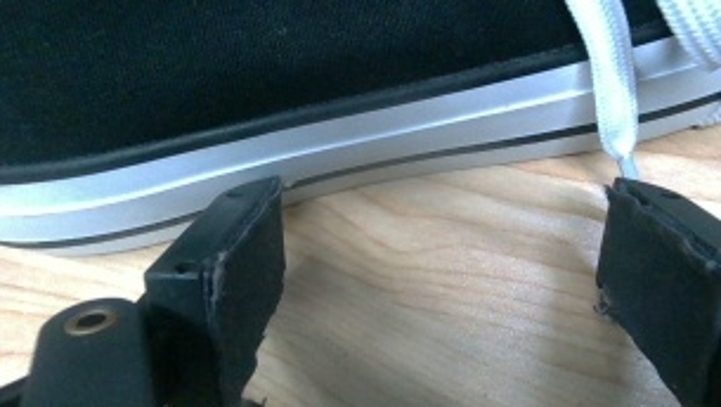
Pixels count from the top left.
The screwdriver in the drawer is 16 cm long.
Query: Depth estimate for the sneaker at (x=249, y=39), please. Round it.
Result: 8 cm
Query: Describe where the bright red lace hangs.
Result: The lace is white, not red; it hangs over the shoe's side at the upper right.
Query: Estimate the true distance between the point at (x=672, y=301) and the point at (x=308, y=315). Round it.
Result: 7 cm
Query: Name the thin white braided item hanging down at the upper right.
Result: A shoelace.
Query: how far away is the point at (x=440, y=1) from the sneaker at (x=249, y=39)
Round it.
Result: 3 cm
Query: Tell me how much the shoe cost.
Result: The photo doesn't show what the shoe cost, so I can't tell.
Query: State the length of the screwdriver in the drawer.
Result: 16 cm.
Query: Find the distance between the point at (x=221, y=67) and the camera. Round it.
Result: 8 cm
